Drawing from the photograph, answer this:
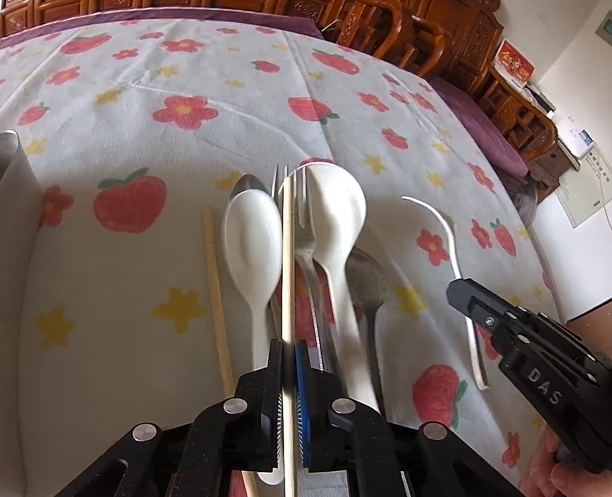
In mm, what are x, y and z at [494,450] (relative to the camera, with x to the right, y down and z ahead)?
(157, 155, 156)

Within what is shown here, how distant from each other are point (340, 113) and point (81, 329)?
0.302m

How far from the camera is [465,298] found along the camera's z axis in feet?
0.536

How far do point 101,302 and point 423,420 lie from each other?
20.3 centimetres

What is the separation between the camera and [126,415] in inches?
4.03

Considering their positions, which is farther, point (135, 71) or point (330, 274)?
point (135, 71)

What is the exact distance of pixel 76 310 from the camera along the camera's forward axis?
11.7cm

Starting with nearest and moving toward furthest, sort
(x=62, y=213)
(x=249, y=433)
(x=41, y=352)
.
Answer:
(x=249, y=433) < (x=41, y=352) < (x=62, y=213)

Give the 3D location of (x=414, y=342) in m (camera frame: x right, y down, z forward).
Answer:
(0.074, 0.061, 0.179)

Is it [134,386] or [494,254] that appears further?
[494,254]

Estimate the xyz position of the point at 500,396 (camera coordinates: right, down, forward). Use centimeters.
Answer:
(16.8, 11.9, 18.4)

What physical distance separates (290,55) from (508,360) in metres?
0.424

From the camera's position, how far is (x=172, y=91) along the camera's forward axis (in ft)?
0.756

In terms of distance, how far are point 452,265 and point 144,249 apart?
0.235 m

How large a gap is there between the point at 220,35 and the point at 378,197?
1.119ft

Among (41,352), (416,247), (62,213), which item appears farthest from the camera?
(416,247)

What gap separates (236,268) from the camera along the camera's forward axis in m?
0.158

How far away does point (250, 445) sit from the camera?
61 millimetres

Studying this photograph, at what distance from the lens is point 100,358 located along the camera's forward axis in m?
0.111

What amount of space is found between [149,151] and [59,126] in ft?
0.343

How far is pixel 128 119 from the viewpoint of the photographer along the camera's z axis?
195 mm

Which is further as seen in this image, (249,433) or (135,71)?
(135,71)

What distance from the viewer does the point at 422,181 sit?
283 millimetres
